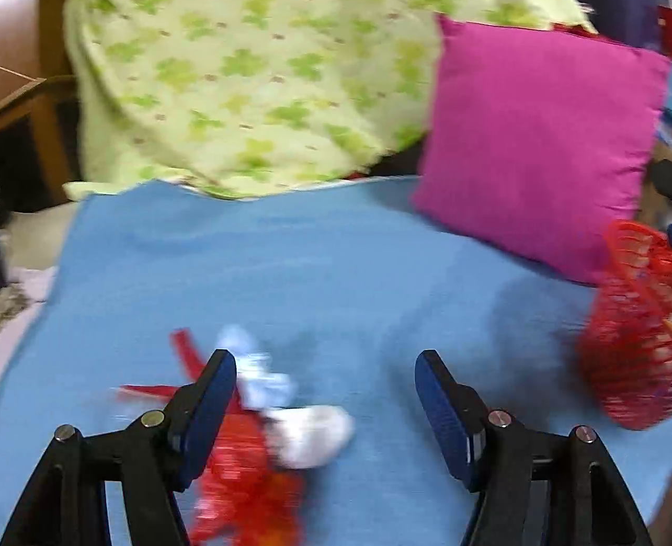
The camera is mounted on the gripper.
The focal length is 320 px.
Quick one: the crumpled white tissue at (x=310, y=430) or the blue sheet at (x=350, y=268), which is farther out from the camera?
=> Farther: the blue sheet
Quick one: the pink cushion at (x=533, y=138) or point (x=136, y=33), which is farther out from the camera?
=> Farther: point (x=136, y=33)
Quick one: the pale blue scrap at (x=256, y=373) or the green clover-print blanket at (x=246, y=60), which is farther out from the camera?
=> Farther: the green clover-print blanket
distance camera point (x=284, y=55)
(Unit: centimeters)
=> The camera is 77.4 centimeters from point (x=284, y=55).
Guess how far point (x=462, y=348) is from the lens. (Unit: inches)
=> That's 12.2 inches.
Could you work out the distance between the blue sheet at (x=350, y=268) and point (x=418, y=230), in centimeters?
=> Around 15.7 centimeters, point to point.
